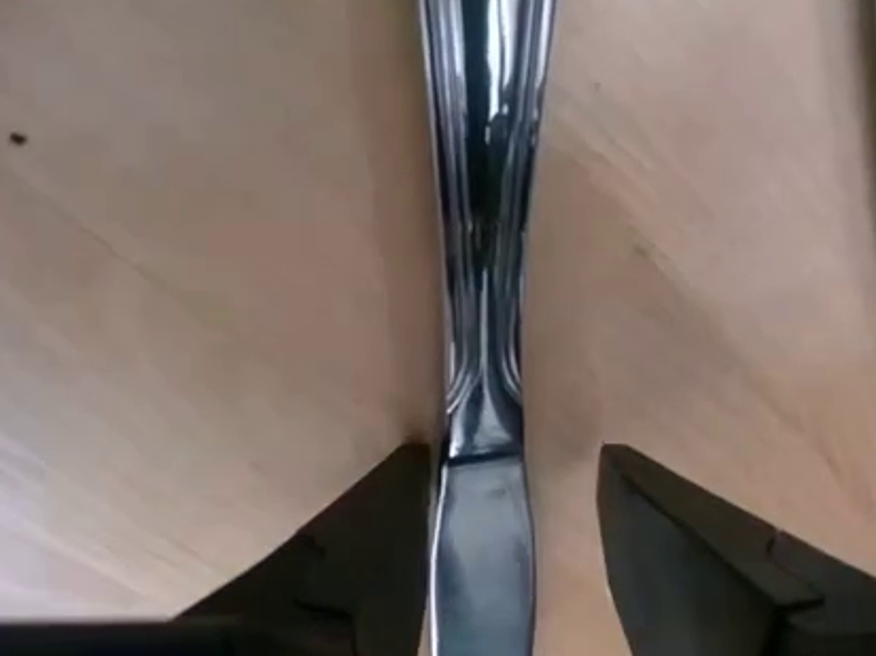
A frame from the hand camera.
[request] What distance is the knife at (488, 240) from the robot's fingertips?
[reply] About 1.6 in.
